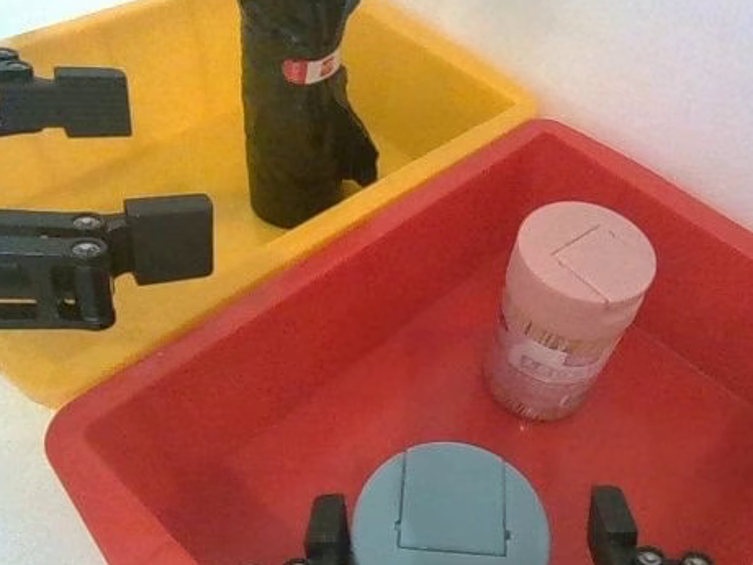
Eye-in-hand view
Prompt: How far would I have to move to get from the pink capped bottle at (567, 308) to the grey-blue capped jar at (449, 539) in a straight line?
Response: I get 9.5 centimetres.

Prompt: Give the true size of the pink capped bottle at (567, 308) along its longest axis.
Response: 8.9 centimetres end to end.

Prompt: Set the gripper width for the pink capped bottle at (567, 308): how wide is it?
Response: Somewhere near 4.6 centimetres.

